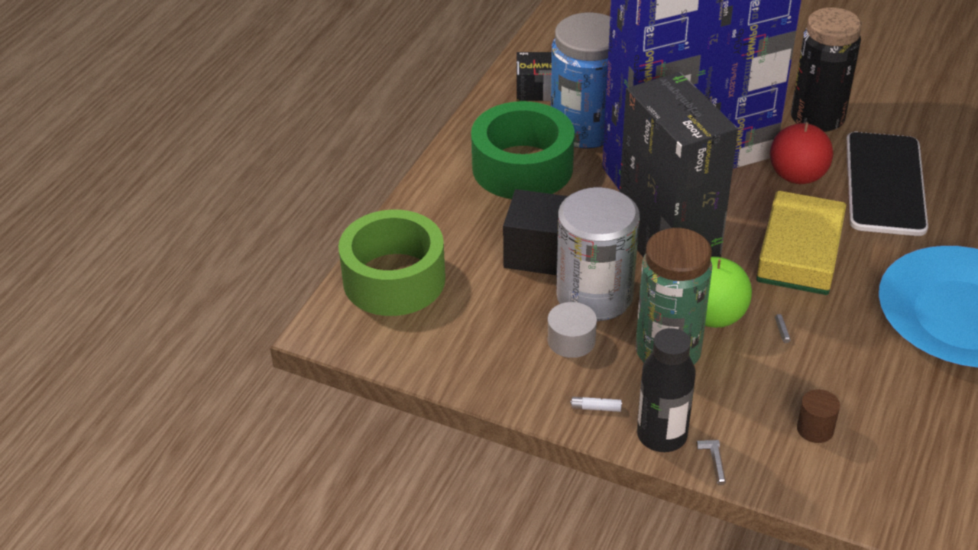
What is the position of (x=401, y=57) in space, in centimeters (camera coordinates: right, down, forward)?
(-19.4, -48.3, 304.3)

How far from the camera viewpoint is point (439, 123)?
9.397ft

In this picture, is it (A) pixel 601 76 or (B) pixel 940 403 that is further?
(A) pixel 601 76

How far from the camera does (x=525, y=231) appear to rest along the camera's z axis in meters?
1.32

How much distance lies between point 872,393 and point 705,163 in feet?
0.83

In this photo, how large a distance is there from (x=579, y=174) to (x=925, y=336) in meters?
0.40

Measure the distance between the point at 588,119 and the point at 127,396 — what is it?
117.9cm

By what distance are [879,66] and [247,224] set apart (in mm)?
1396

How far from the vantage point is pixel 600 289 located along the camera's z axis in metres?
1.27

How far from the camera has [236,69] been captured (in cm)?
301.9

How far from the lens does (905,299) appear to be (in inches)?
51.36

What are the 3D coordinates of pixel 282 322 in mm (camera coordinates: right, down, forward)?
(-368, 85, 2442)

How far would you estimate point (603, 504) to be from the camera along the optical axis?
213.7cm

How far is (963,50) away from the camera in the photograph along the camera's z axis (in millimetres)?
1621

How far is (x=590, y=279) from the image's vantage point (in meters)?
1.26

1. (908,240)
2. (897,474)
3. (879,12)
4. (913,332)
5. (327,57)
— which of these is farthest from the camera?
(327,57)
